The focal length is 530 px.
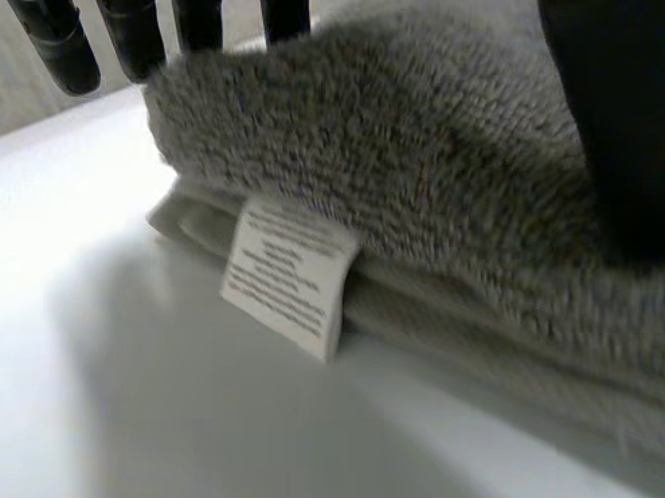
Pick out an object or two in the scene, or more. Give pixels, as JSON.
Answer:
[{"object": "white label", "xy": [292, 274]}, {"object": "towel", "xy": [433, 171]}]

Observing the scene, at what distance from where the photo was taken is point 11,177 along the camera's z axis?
16.43 inches

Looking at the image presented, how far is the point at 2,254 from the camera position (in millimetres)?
309

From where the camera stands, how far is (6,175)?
427 mm

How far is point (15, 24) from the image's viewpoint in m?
0.536

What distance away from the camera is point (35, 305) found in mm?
259

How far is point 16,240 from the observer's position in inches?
12.55

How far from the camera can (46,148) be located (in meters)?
0.466
